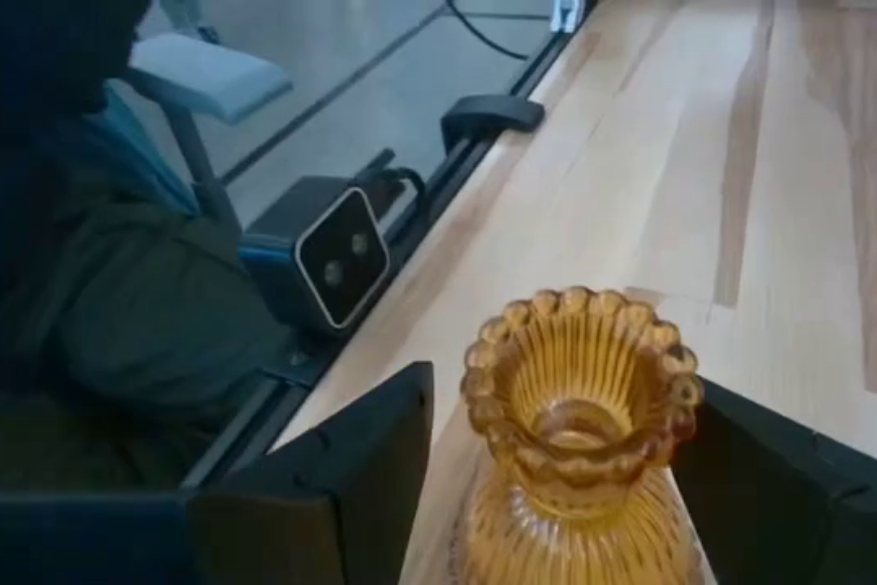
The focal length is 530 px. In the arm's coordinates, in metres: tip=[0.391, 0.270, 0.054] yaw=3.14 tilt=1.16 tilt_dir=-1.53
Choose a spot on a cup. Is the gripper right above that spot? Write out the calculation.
Cup: pixel (489, 366)
Going straight down, the gripper lands at: (550, 387)
Gap right in the image ≈ -0.010 m
Gap up in the image ≈ -0.008 m (measured parallel to the ground, though from here the point appears above the landing spot)
Image right, in the arm's axes = (cos(yaw), sin(yaw)) = (cos(3.14), sin(3.14)) = (-1.000, 0.002)
Image up, in the arm's axes = (-sin(yaw), cos(yaw)) = (-0.002, -1.000)
Move = gap right · image right + gap up · image up = -0.010 · (-1.000, 0.002) + (-0.008) · (-0.002, -1.000) = (0.010, 0.008) m
New position = tip + move = (0.391, 0.270) + (0.010, 0.008) = (0.401, 0.278) m
Distance to move = √(0.010² + 0.008²) = 0.013 m
Lined up (within 0.02 m)? 0.013 < 0.02, so yes
